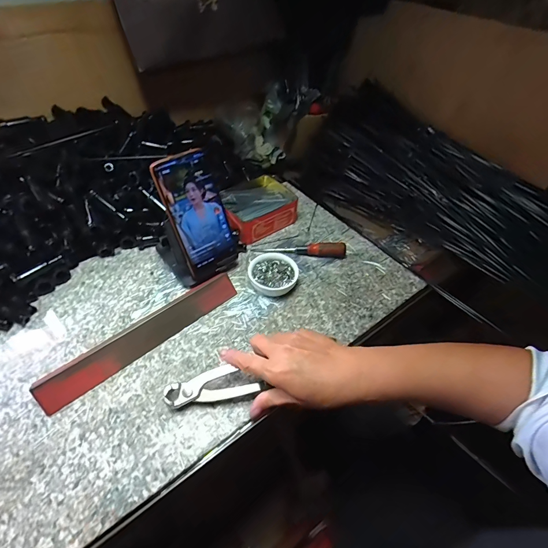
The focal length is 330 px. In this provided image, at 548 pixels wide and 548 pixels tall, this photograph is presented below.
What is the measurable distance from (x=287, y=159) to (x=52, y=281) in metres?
0.56

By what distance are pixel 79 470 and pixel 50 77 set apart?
1.982 feet

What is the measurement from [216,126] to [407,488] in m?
0.75

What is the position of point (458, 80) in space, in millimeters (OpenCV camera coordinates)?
(417, -439, 740)

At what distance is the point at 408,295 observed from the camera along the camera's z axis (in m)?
0.50

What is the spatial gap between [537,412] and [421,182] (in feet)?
1.40

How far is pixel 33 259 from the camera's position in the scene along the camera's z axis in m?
0.45

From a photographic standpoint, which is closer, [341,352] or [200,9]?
[341,352]

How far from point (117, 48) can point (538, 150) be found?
2.591 feet

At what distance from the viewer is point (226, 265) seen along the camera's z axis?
501 mm

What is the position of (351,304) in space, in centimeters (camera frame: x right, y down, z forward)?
(11.4, 4.5, 48.3)

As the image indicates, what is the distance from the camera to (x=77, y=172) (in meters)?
0.53

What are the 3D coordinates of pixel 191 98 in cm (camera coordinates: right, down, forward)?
(-19.0, -40.5, 75.5)

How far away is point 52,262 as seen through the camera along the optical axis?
1.527ft

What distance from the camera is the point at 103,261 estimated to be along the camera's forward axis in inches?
20.41

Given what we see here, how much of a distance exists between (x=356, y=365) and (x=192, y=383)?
0.596 feet

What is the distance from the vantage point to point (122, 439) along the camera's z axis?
1.133ft

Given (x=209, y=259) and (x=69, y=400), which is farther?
(x=209, y=259)

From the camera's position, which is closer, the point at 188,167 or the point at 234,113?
the point at 188,167

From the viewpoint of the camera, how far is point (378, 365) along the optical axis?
32.4cm

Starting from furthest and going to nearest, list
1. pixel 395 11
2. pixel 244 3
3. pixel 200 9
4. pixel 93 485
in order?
pixel 395 11 → pixel 244 3 → pixel 200 9 → pixel 93 485

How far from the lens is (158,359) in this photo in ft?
1.33

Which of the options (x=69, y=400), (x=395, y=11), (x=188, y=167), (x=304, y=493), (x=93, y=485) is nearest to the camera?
(x=93, y=485)
